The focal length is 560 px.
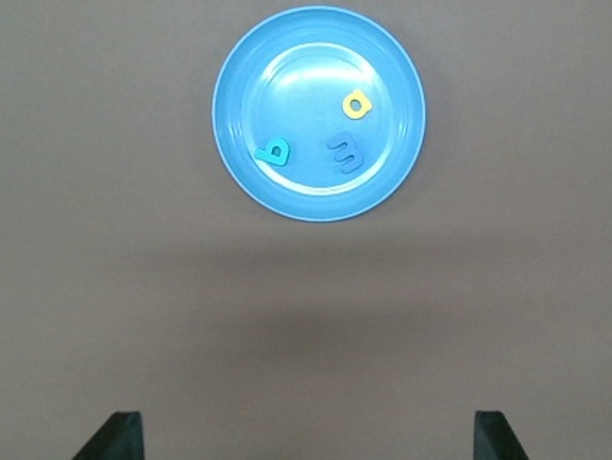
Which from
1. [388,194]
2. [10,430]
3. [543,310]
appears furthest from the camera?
[10,430]

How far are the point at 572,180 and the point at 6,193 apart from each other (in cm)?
56.1

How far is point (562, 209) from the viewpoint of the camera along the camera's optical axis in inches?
21.48

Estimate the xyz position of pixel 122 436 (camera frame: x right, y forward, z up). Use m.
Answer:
(-0.045, 0.141, -0.050)

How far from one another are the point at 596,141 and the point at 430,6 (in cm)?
21.1

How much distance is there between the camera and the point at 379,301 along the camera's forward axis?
57.3 centimetres

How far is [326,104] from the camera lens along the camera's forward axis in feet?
1.75

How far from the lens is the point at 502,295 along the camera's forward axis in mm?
565

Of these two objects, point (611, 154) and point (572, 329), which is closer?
point (611, 154)

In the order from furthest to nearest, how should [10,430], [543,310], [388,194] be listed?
[10,430]
[543,310]
[388,194]

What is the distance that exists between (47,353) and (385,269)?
36.0cm

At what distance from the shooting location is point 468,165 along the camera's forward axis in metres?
0.54

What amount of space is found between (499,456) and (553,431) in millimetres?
544

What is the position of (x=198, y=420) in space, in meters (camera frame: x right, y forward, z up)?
(-0.112, 0.607, -0.201)

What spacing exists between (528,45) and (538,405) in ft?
1.22

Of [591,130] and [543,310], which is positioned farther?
[543,310]

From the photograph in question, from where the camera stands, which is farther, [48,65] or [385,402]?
[385,402]

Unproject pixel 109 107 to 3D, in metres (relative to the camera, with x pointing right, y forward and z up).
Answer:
(-0.189, 0.550, 0.118)

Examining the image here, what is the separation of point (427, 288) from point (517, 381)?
141mm

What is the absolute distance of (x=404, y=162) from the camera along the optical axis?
20.84 inches

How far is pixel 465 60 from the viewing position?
20.65 inches

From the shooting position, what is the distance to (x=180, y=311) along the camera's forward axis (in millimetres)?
585

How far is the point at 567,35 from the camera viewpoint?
51.5 cm
